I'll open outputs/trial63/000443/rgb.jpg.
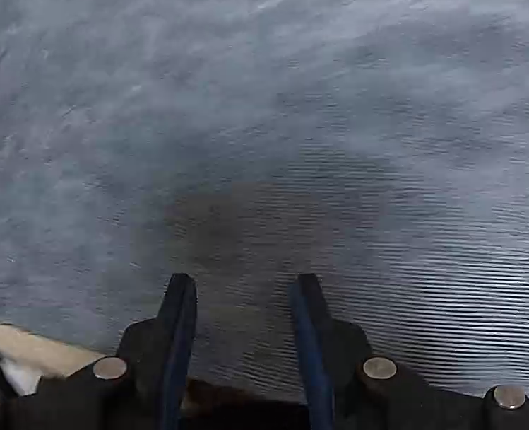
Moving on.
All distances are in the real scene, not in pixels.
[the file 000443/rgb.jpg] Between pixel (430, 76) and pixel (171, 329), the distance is 0.119 m.
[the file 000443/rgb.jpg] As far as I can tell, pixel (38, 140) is 0.163 m from the camera.
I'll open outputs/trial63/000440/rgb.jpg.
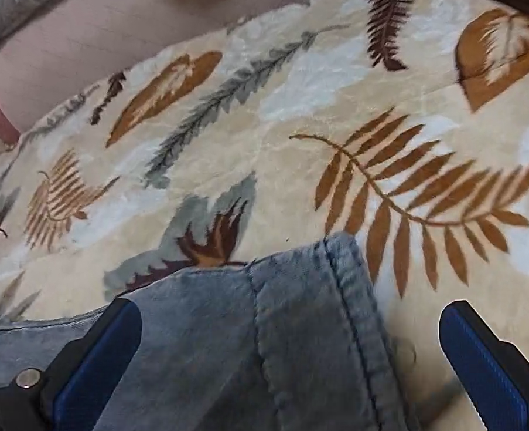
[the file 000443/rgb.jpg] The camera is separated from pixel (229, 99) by 0.154 m.
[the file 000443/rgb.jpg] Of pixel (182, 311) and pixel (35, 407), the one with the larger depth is pixel (182, 311).
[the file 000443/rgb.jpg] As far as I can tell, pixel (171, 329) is 0.089 m from the camera.
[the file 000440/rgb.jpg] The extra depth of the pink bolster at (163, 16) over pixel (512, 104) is 0.227 m.
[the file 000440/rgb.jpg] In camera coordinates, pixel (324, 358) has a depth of 0.176 m.
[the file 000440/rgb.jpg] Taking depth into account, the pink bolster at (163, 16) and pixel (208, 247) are 0.379 m apart.
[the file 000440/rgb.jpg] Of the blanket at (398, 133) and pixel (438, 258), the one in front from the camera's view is pixel (438, 258).
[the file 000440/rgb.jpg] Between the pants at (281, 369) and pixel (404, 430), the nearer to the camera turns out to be pixel (404, 430).
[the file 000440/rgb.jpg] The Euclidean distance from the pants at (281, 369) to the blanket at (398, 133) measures 0.185 m.
